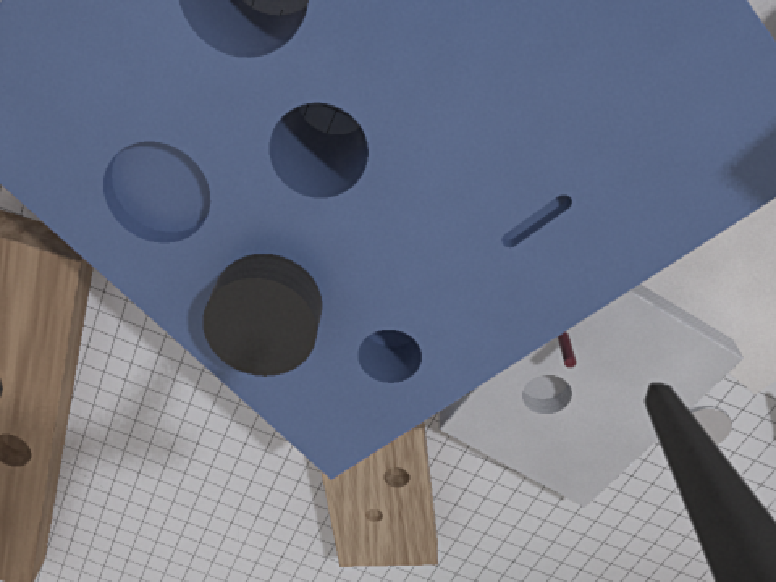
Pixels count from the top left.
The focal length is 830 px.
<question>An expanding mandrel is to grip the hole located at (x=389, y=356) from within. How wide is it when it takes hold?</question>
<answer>Approximately 2 centimeters.</answer>
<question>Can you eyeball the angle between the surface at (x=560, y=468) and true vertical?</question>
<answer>Approximately 90°.</answer>
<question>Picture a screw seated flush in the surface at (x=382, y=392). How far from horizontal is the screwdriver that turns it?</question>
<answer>Approximately 90°.</answer>
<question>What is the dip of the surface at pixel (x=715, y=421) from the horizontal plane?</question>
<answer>Approximately 1°.</answer>
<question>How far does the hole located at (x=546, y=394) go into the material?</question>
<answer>Approximately 1 centimeter.</answer>
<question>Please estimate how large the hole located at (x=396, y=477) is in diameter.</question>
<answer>Approximately 1 centimeter.</answer>
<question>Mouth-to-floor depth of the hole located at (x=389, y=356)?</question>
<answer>Approximately 2 centimeters.</answer>
